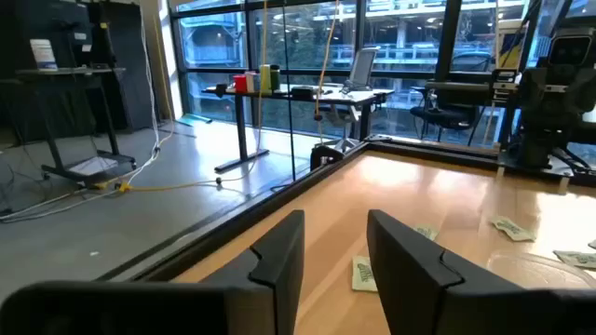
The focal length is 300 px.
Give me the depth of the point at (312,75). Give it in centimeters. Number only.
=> 286.7
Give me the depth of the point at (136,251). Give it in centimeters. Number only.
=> 147.0
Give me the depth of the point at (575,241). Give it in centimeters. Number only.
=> 41.6
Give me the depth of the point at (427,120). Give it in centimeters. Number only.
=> 234.2
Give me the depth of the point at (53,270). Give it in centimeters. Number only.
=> 135.2
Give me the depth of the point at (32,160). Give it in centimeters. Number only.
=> 261.4
